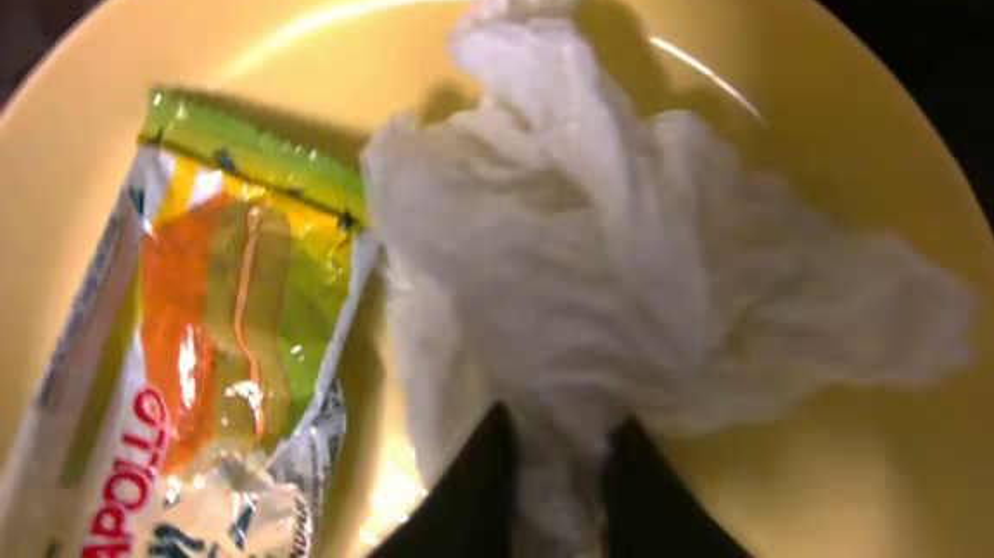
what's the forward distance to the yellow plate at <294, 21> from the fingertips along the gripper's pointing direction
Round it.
about 3 cm

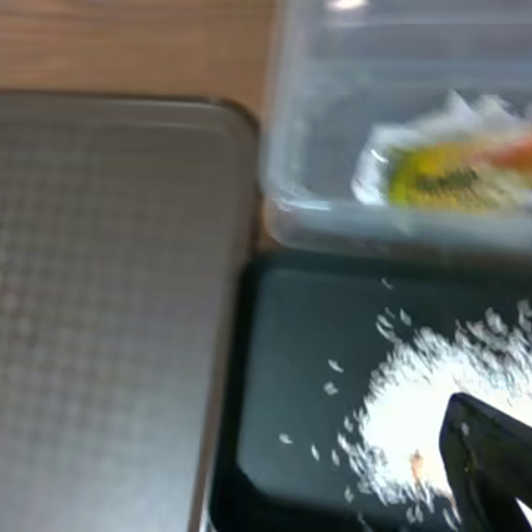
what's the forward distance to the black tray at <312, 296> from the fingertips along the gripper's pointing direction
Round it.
about 22 cm

